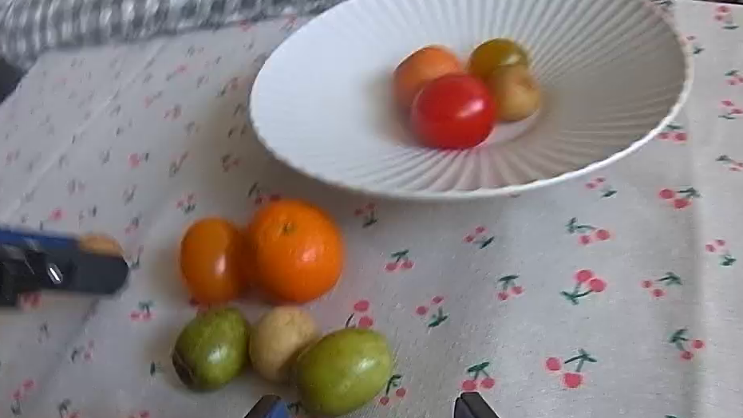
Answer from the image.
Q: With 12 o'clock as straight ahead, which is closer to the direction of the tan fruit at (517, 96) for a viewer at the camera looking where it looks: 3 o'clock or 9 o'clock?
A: 3 o'clock
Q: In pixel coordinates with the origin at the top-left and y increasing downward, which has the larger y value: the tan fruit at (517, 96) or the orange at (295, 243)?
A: the orange
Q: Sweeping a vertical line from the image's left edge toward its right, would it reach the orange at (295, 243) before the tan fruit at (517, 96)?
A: yes
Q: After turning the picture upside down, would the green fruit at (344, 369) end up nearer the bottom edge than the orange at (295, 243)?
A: no
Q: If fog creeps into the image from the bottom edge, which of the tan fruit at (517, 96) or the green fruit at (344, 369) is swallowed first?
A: the green fruit
